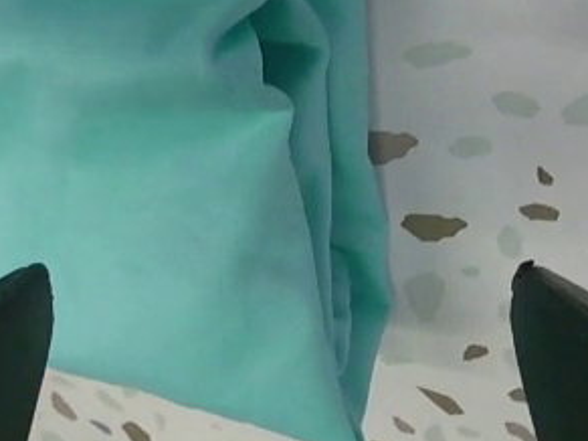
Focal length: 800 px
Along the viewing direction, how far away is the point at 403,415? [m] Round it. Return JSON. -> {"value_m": 0.30}
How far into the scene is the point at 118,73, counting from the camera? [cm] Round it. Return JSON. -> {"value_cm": 17}
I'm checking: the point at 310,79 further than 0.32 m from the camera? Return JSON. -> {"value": false}
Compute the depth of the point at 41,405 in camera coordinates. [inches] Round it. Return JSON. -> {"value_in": 16}
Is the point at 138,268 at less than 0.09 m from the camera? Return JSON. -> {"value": false}
